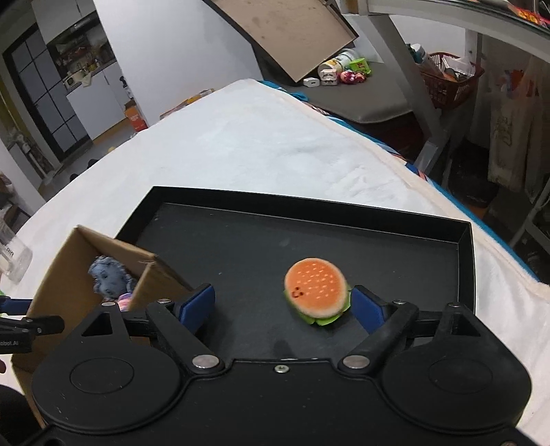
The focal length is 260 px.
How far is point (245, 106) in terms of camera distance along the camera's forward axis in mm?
546

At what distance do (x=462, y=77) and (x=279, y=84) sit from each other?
0.51m

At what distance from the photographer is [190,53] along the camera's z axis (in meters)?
1.24

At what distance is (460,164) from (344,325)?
577 mm

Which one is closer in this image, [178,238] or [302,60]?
[178,238]

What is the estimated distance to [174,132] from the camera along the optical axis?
56.9 cm

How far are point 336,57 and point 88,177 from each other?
83.9 centimetres

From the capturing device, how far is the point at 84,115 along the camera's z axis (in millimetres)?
1901

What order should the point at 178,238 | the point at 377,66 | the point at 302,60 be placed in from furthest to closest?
1. the point at 377,66
2. the point at 302,60
3. the point at 178,238

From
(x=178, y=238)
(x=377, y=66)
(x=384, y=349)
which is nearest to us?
(x=384, y=349)

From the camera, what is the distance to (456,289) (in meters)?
0.20

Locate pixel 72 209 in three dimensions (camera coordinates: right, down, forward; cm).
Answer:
(-54.0, -4.5, 49.1)

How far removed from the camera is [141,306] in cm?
16.2

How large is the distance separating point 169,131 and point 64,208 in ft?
1.22

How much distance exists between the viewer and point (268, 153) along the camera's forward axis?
1.292 ft

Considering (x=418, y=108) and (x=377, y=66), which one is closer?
(x=418, y=108)

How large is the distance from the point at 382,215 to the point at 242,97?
51.9 centimetres

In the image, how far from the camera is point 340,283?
0.668ft

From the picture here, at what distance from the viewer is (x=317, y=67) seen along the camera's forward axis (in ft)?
2.19

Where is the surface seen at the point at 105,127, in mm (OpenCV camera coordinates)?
(-1921, -1081, 2141)

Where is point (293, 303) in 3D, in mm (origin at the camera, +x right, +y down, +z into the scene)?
(9, 64, 204)

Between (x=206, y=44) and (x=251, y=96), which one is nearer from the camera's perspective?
(x=251, y=96)

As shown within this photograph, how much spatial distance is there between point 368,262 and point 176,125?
593 millimetres
